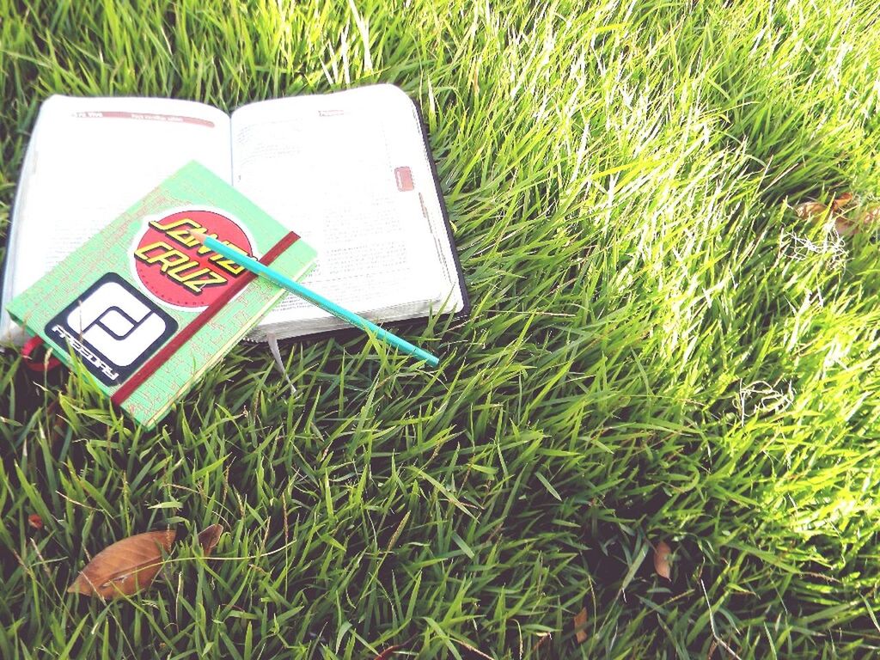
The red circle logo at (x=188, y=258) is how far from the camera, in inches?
28.7

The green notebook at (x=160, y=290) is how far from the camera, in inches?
28.1

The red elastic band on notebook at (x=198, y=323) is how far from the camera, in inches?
27.8

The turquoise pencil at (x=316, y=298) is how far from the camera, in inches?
28.3

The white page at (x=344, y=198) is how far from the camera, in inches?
31.2

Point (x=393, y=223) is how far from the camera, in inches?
30.9

